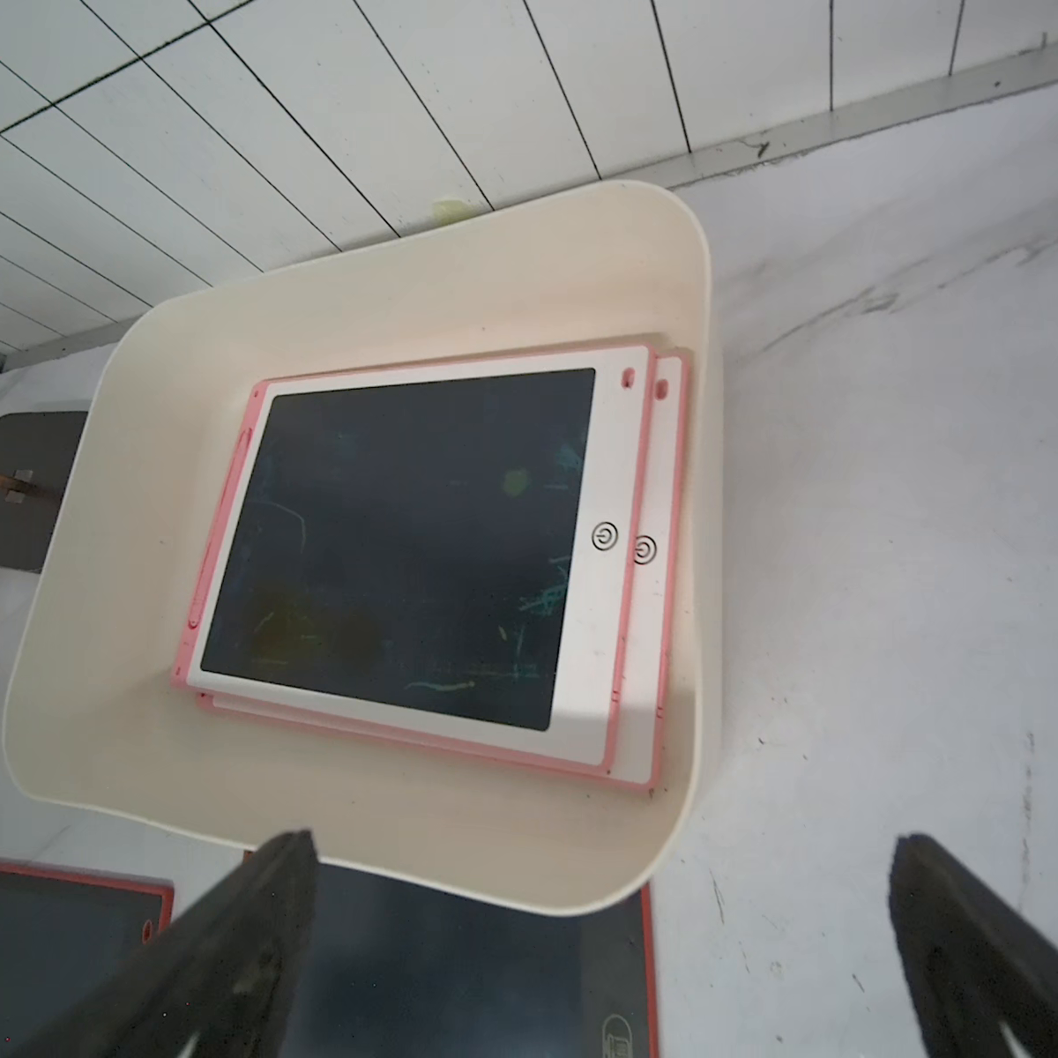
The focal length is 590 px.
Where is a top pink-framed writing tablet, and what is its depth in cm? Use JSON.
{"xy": [415, 582], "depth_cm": 30.4}
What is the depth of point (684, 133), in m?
0.338
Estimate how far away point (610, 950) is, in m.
0.236
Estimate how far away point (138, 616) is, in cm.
35.6
